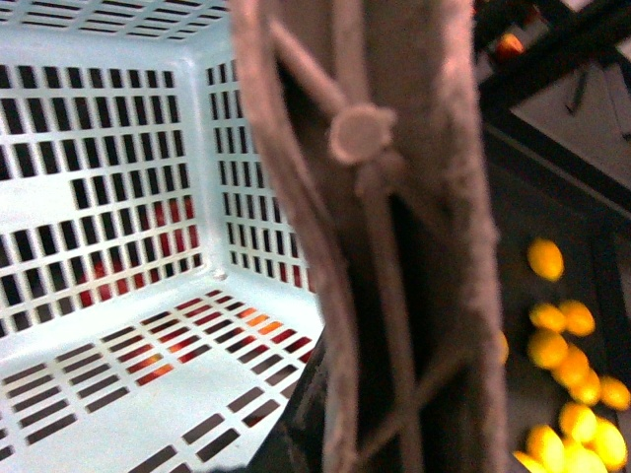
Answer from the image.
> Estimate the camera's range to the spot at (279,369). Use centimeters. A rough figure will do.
Estimated at 26 centimeters.
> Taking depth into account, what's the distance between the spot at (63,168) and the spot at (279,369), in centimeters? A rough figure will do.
Somewhere around 20 centimeters.
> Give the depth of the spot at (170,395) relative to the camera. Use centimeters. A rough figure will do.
24 centimeters from the camera.
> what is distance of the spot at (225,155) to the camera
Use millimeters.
About 313 millimeters.
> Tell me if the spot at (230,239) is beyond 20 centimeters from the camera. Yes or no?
yes
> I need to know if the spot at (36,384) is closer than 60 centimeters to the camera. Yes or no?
yes
